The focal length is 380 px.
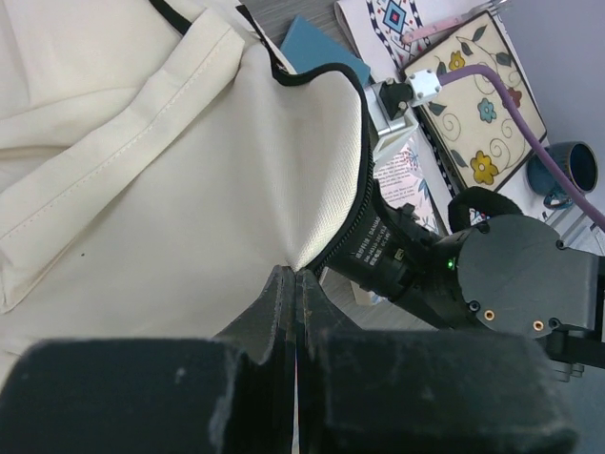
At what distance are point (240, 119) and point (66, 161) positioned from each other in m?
0.12

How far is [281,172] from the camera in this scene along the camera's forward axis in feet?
0.60

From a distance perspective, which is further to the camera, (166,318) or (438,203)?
(438,203)

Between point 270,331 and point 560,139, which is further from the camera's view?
point 560,139

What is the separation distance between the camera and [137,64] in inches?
10.25

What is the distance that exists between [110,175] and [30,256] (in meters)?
0.07

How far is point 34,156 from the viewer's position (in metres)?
0.25

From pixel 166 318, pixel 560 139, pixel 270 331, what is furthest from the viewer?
pixel 560 139

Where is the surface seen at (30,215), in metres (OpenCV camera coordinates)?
(-0.169, -0.007, 0.229)

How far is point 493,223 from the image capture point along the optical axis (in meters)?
0.17

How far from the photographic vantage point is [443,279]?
0.593 ft

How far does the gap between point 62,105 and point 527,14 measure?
61.9cm

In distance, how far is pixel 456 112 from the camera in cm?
50.0

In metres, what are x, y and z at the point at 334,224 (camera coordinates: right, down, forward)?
(0.013, -0.001, 0.152)

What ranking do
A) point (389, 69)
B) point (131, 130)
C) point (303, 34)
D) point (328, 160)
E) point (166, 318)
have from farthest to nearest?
point (389, 69), point (303, 34), point (131, 130), point (166, 318), point (328, 160)

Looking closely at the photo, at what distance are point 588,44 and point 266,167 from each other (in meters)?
0.57

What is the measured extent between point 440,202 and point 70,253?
41.2 cm

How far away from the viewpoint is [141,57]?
26.1 centimetres

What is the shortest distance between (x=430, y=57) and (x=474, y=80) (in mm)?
90

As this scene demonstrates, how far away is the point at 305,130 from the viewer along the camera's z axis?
18.6 cm

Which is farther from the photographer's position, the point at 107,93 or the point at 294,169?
the point at 107,93

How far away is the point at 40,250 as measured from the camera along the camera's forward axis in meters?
0.24

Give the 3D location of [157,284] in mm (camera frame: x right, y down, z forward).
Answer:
(-87, 35, 224)
